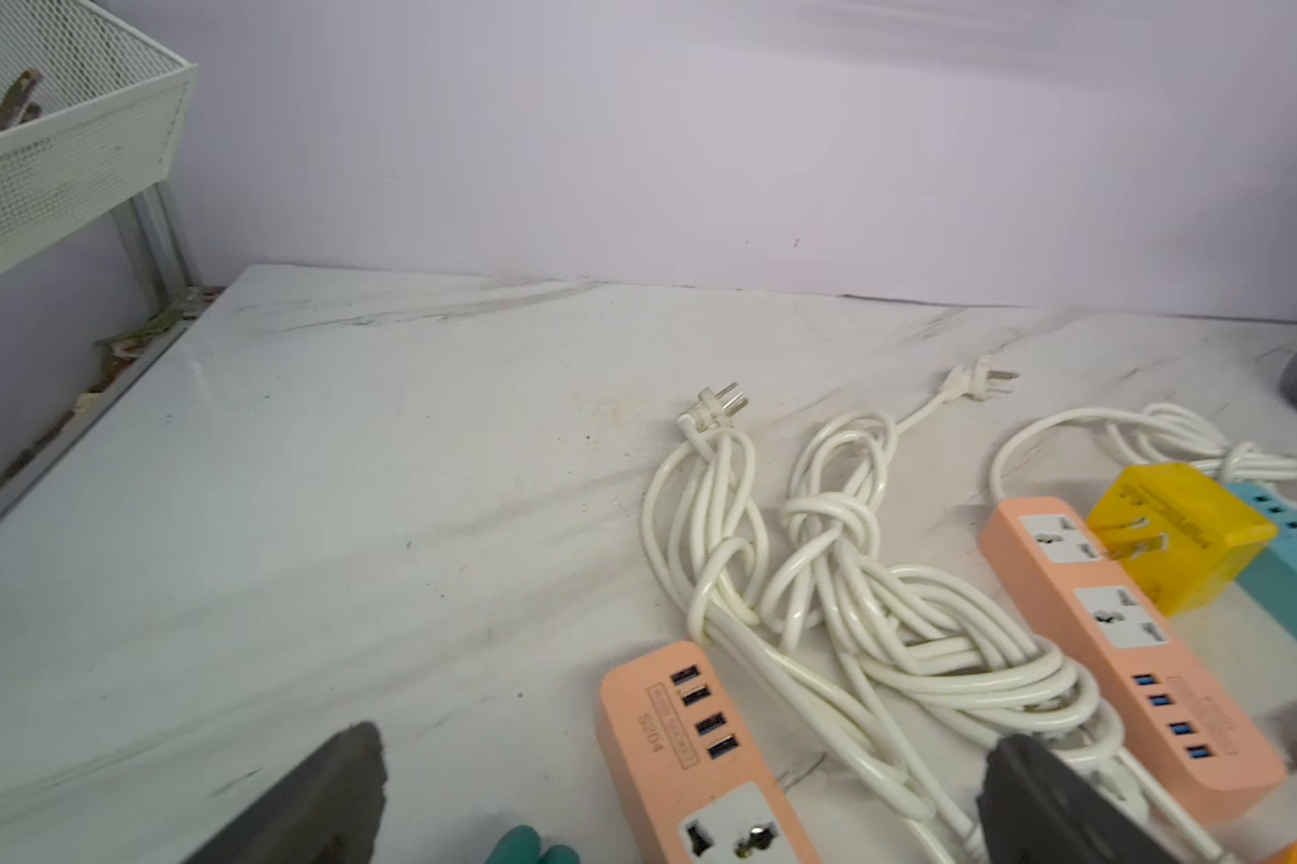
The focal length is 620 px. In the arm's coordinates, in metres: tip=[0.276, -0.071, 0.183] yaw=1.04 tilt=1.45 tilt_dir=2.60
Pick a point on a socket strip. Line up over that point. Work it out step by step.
Socket strip: at (1085, 606)
Where the gripper would land: below the picture
Offset right in the picture ≈ 0.221 m
Offset up in the picture ≈ 0.167 m
Picture right, in the arm's axes = (cos(yaw), sin(yaw)) = (cos(1.04), sin(1.04)) = (0.506, 0.862)
Picture up, in the arm's axes = (-sin(yaw), cos(yaw)) = (-0.862, 0.506)
Move = offset right · picture right + offset up · picture up = 0.221 · (0.506, 0.862) + 0.167 · (-0.862, 0.506) = (-0.032, 0.275) m
New position = tip + move = (0.276, -0.071) + (-0.032, 0.275) = (0.244, 0.204) m
Distance to move = √((-0.032)² + 0.275²) = 0.277 m
Lined up before the move (within 0.02 m)? 0.277 ≥ 0.02, so no
